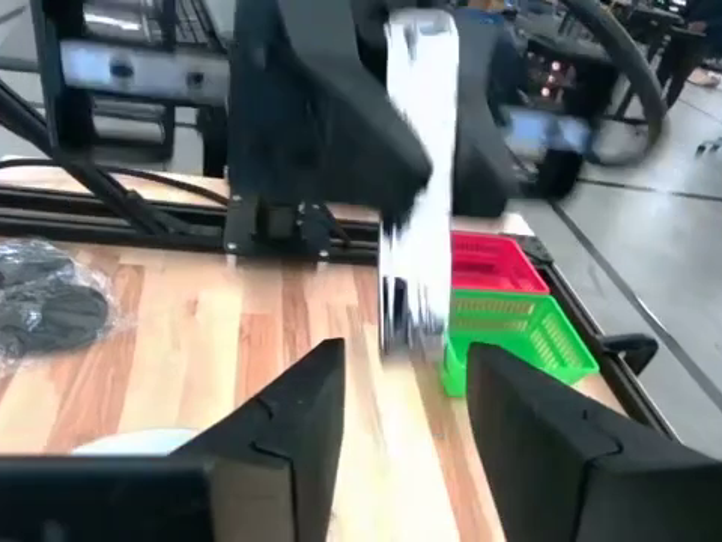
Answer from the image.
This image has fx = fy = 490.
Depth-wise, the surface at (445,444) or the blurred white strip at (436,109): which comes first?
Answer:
The blurred white strip at (436,109), by the look of it.
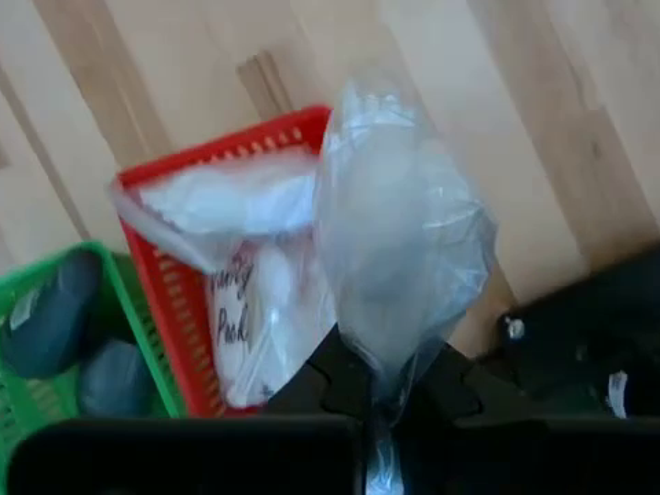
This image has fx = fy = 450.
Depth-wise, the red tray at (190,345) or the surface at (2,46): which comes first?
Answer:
The red tray at (190,345), by the look of it.
